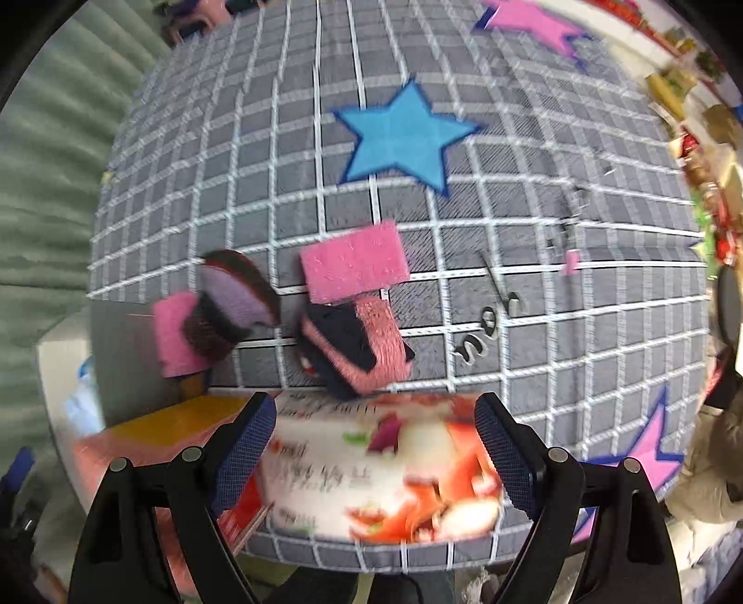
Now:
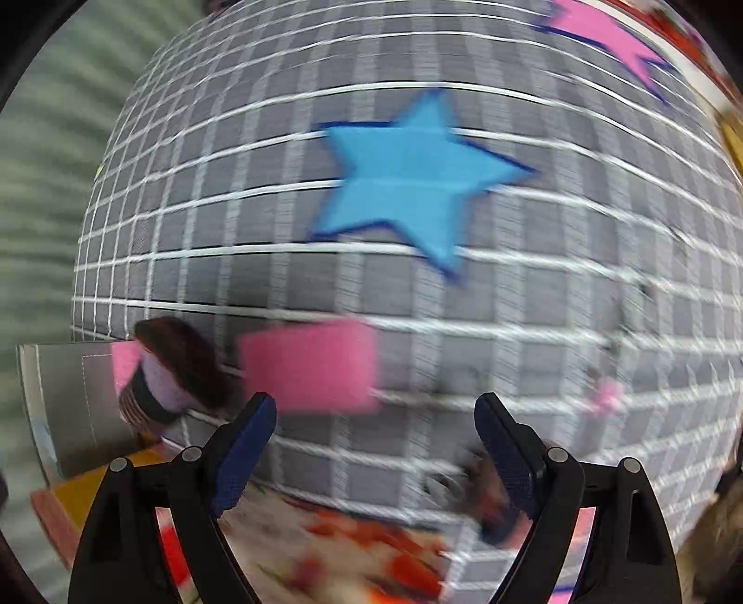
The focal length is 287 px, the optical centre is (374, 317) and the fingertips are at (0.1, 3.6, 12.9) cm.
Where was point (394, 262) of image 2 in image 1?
[404, 189]
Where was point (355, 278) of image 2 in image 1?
[378, 202]
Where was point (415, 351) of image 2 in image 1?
[434, 242]
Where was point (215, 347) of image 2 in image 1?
[271, 275]
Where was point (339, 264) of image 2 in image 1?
[364, 195]
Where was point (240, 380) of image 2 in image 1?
[298, 295]
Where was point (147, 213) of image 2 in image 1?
[181, 194]
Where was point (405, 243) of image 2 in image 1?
[409, 176]
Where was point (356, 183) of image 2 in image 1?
[367, 144]
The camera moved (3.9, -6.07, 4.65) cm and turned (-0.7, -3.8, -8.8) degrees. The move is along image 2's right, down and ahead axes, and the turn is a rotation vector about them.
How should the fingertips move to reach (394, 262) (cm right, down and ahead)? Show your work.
Match in image 1: (404, 189)
Lens distortion: too large to triangulate
Estimated depth ≈ 13.7 cm
Right of the camera = (x - centre x) · depth / focal length = (394 - 374) · 13.7 / 287 = 1.0 cm
Down from the camera = (y - centre y) · depth / focal length = (262 - 317) · 13.7 / 287 = -2.6 cm
From the fingertips = (right, down, depth) - fingertips = (1.0, -2.6, 13.7) - (0.1, 3.6, 12.9) = (0.9, -6.2, 0.8) cm
Would the fingertips close on that exact spot? no
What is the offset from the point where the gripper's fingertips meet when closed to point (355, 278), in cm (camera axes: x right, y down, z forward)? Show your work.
Match in image 1: (378, 202)
Lens distortion: too large to triangulate
Estimated depth ≈ 14.1 cm
Right of the camera = (x - centre x) · depth / focal length = (355 - 374) · 14.1 / 287 = -0.9 cm
Down from the camera = (y - centre y) · depth / focal length = (278 - 317) · 14.1 / 287 = -1.9 cm
From the fingertips = (right, down, depth) - fingertips = (-0.9, -1.9, 14.1) - (0.1, 3.6, 12.9) = (-1.0, -5.5, 1.2) cm
Would the fingertips close on that exact spot? no
